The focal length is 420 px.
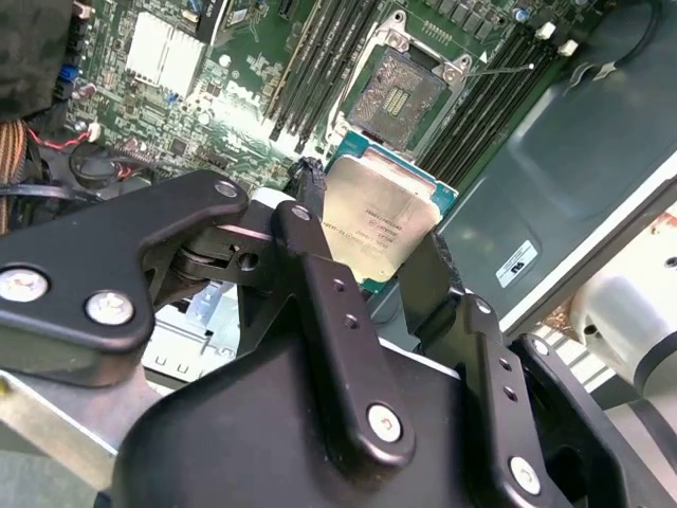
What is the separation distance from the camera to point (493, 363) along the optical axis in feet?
0.311

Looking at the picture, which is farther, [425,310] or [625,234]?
[625,234]

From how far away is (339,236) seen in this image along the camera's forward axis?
0.514 ft

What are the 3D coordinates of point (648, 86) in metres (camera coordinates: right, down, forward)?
(0.165, -0.087, 0.219)

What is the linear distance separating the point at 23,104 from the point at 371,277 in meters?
0.251

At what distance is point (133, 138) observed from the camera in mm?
328

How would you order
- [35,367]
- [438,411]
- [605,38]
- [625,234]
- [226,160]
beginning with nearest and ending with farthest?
[35,367] → [438,411] → [625,234] → [605,38] → [226,160]

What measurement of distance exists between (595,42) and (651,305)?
8.75 inches

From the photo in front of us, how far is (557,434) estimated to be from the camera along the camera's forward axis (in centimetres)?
10.0

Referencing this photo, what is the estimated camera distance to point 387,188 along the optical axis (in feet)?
0.484

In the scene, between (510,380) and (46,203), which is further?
(46,203)

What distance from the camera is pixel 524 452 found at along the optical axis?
0.245 ft

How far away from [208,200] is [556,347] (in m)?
0.483

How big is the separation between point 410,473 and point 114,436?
0.150 feet

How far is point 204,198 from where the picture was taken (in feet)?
0.325

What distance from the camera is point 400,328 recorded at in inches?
13.89

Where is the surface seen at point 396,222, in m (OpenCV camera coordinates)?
(0.021, -0.010, 0.153)

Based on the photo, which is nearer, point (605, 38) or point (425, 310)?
point (425, 310)

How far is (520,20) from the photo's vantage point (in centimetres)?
27.3

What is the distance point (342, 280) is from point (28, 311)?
56 mm

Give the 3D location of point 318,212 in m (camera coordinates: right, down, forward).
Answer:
(-0.006, -0.012, 0.130)

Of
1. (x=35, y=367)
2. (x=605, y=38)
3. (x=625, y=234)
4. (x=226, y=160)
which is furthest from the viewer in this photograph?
(x=226, y=160)

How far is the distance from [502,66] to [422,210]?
0.202 m
